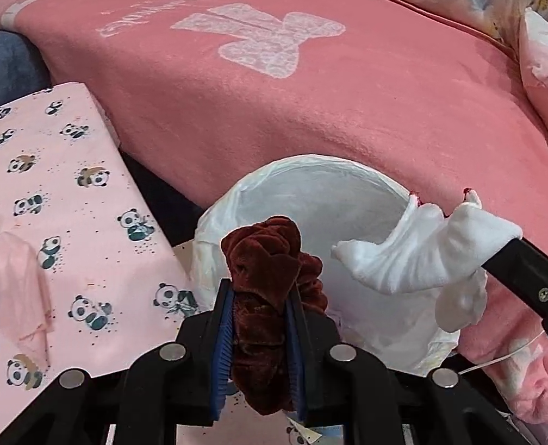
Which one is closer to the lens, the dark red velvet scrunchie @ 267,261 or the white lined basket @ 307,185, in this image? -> The closer one is the dark red velvet scrunchie.
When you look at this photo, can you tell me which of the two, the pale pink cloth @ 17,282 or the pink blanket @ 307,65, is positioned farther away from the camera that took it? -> Looks like the pink blanket.
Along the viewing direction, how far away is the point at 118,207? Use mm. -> Somewhere near 282 millimetres.
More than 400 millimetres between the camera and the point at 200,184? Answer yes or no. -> Yes
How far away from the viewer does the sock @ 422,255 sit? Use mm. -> Around 134 millimetres.
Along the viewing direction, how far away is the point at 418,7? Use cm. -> Approximately 71.7 centimetres.
